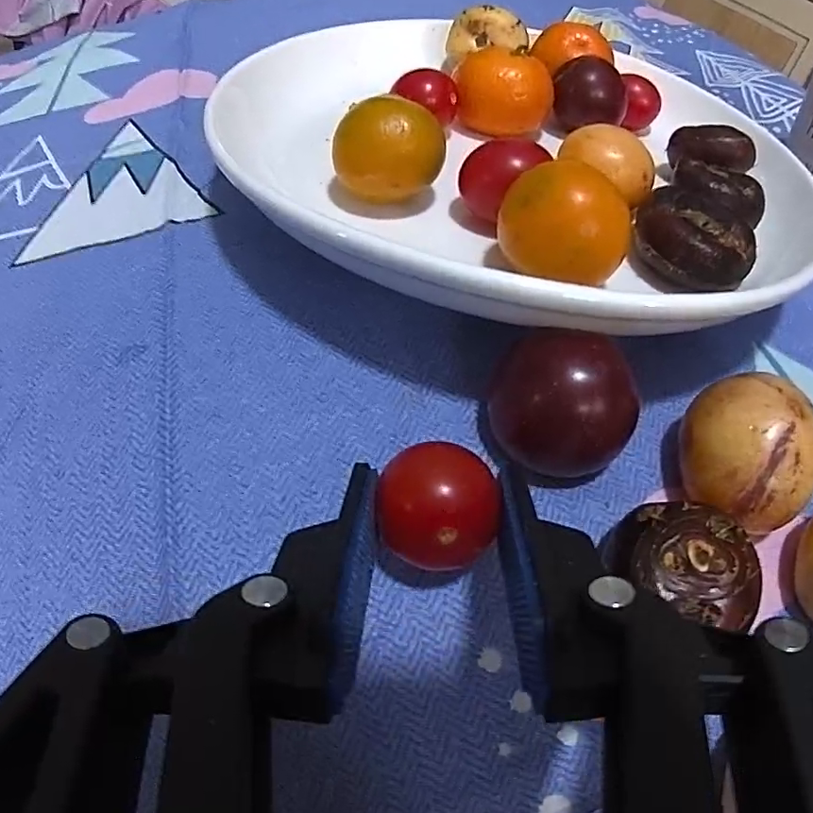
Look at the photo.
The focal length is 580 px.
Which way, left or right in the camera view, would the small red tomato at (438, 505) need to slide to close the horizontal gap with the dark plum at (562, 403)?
Right
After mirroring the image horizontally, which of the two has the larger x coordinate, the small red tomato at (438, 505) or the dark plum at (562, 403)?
The small red tomato
